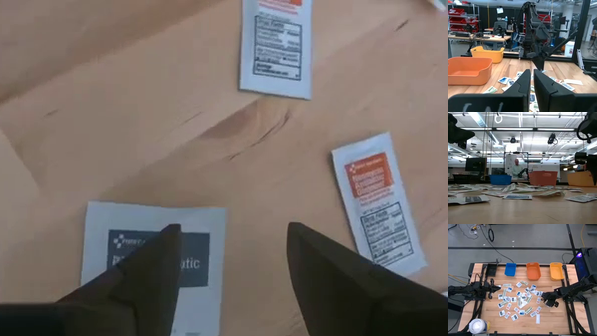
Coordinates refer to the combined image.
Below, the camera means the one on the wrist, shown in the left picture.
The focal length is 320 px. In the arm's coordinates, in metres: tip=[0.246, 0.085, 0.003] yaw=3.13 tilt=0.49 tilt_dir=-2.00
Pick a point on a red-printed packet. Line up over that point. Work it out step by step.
Red-printed packet: pixel (379, 203)
Spot straight below the gripper: (226, 233)
Offset right in the image ≈ 0.068 m
Offset up in the image ≈ 0.012 m
Image right, in the arm's axes = (cos(yaw), sin(yaw)) = (cos(3.13), sin(3.13)) = (-1.000, 0.012)
Image up, in the arm's axes = (-sin(yaw), cos(yaw)) = (-0.012, -1.000)
Move = offset right * image right + offset up * image up = 0.068 * (-1.000, 0.012) + 0.012 * (-0.012, -1.000) = (-0.068, -0.011) m
Goal = tip + move = (0.246, 0.085) + (-0.068, -0.011) = (0.178, 0.074) m
Distance to move = sqrt((-0.068)^2 + (-0.011)^2) = 0.069 m
Lined up to begin with (within 0.02 m)? 0.069 >= 0.02, so no
